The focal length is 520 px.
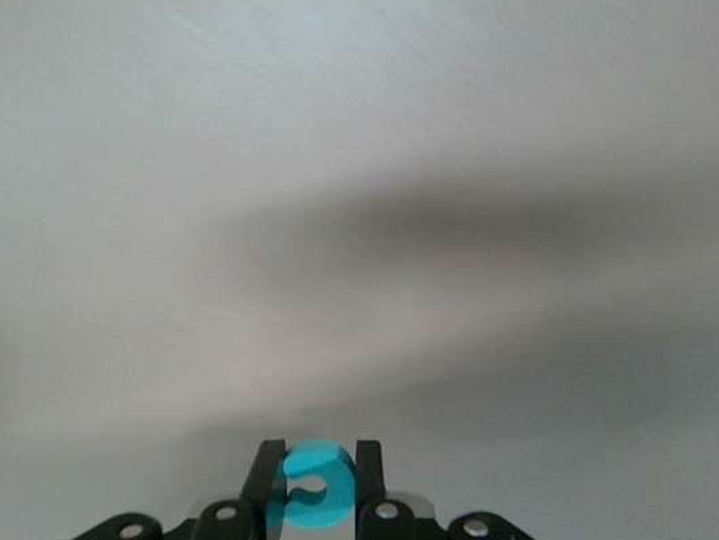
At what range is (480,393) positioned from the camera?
0.599ft

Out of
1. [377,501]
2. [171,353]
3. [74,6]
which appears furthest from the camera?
[171,353]

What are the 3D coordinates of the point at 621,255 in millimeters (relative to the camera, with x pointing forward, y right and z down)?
(165, 83, -5)

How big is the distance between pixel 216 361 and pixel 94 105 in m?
0.10

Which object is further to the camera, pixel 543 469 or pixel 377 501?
pixel 543 469

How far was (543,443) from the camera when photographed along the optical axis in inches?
7.33

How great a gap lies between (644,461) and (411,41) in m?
0.16

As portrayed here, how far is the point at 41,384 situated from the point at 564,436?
0.20 meters

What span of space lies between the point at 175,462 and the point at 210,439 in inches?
0.74

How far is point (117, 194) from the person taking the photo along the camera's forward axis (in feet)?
0.57

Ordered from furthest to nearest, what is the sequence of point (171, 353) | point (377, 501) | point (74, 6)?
point (171, 353)
point (74, 6)
point (377, 501)

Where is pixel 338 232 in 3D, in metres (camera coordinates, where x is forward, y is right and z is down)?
(0.171, -0.007, -0.012)

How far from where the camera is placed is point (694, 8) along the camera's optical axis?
14.5 centimetres

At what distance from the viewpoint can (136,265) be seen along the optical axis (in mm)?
180

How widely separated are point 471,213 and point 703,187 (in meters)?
0.07

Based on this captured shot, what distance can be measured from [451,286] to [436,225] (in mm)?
21

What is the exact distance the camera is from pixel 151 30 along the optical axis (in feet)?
0.52

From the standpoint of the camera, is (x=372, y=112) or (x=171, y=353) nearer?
(x=372, y=112)

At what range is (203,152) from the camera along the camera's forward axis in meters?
0.17

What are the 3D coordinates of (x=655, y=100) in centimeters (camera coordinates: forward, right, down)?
(15.2, 8.6, -4.9)

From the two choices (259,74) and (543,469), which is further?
(543,469)

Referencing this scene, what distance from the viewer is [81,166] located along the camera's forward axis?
17.2 centimetres

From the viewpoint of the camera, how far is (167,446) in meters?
0.20
